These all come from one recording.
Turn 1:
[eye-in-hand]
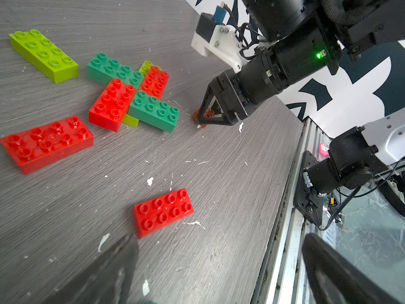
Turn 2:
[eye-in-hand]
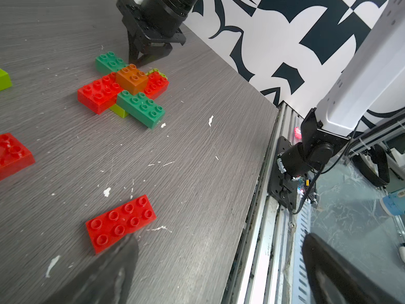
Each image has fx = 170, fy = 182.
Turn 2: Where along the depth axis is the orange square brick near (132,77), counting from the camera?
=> 27.3cm
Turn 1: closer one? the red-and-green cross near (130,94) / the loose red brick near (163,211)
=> the loose red brick
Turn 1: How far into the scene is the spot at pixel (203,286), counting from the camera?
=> 20.5cm
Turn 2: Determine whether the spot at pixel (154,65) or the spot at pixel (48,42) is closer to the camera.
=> the spot at pixel (48,42)
